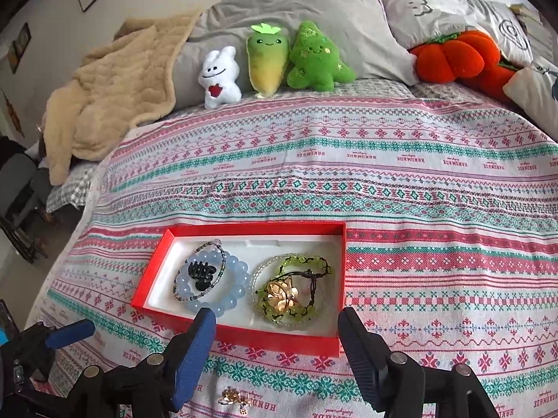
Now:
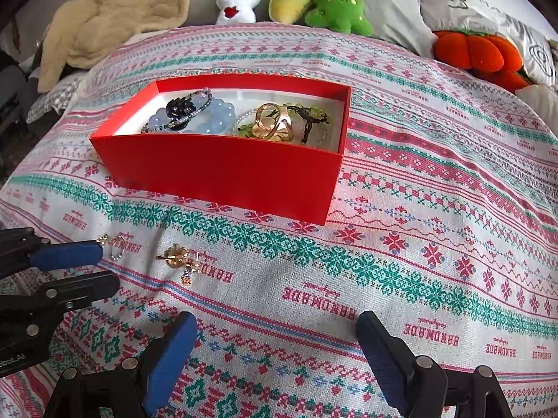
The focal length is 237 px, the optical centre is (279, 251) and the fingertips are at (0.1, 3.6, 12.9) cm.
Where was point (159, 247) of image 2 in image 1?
[217, 389]
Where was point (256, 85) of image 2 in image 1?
[261, 231]
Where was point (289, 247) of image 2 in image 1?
[312, 386]
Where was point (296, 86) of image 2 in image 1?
[296, 229]
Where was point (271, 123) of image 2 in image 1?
[281, 291]
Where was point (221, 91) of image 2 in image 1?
[231, 239]
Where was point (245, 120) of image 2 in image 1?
[259, 277]
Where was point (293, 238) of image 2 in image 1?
[314, 379]
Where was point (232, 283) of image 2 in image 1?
[276, 411]
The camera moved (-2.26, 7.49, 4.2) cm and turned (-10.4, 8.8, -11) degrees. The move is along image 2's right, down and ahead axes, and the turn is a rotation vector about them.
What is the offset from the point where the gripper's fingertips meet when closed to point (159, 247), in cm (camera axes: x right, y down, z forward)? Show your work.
Same point in image 1: (217, 389)
Lens distortion: too large to triangulate
Estimated depth: about 13.8 cm
Right of the camera: about -7.7 cm
Down from the camera: about -0.3 cm
From the fingertips = (right, down, depth) - fingertips = (-7.7, -0.3, 13.8) - (0.1, 3.6, 12.9) = (-7.8, -3.9, 0.9) cm
Would closing now pinch that exact spot? no
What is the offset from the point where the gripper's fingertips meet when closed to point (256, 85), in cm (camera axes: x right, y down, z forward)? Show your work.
Same point in image 1: (261, 231)
Lens distortion: too large to triangulate
Estimated depth: about 15.7 cm
Right of the camera: about -1.8 cm
Down from the camera: about -13.5 cm
From the fingertips = (right, down, depth) - fingertips = (-1.8, -13.5, 15.7) - (0.1, 3.6, 12.9) = (-1.9, -17.1, 2.8) cm
Would closing now pinch that exact spot? no
